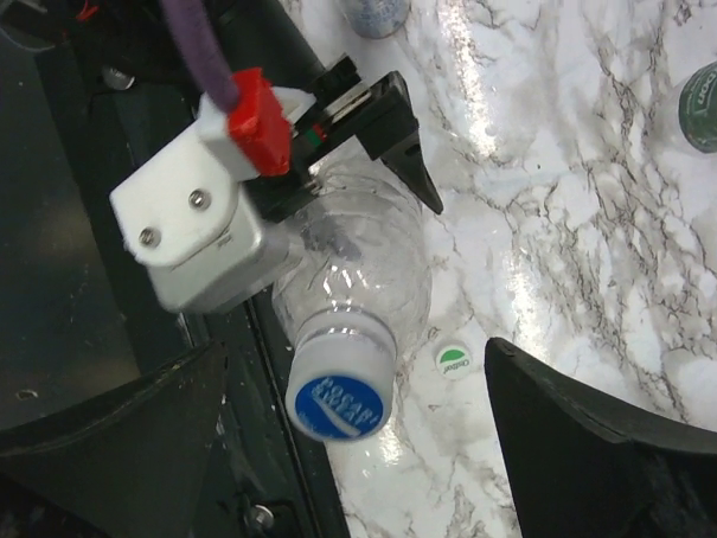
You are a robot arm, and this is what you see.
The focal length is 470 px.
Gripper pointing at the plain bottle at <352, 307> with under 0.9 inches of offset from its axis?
Yes.
